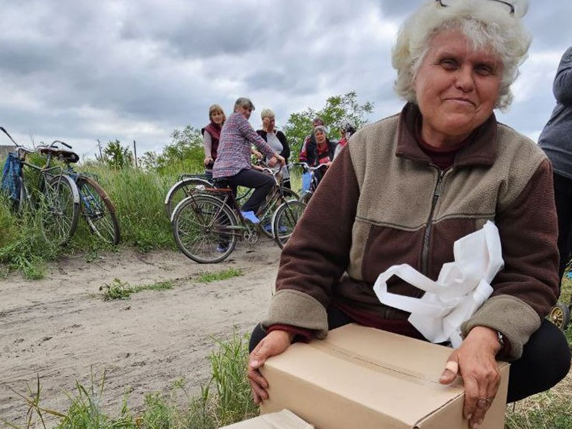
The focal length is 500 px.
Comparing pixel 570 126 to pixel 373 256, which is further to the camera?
pixel 570 126

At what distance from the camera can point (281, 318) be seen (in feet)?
4.16

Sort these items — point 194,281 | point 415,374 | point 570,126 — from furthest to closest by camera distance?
point 194,281, point 570,126, point 415,374

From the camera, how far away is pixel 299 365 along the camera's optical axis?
3.63 ft

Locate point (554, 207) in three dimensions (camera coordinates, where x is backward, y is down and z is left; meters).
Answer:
(-1.29, -0.02, -0.69)

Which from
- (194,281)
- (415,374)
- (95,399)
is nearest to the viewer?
(415,374)

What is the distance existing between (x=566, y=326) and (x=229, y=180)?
3639mm

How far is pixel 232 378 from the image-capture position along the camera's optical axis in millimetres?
1837

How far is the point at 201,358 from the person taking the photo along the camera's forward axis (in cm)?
263

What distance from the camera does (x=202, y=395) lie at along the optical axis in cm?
179

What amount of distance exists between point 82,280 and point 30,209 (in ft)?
3.90

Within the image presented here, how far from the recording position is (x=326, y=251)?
1.42m

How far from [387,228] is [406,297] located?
0.62 feet

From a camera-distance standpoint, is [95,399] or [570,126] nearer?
[95,399]

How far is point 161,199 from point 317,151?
300 centimetres

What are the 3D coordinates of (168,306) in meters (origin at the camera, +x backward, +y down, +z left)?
(-3.65, 0.67, 0.85)

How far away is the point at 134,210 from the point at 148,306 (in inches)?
90.9

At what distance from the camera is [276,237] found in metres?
5.84

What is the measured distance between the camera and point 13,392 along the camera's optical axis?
2303 mm

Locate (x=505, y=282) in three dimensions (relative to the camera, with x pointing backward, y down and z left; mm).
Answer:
(-1242, 167, -540)

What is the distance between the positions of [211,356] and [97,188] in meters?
3.42

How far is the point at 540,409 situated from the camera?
6.29ft
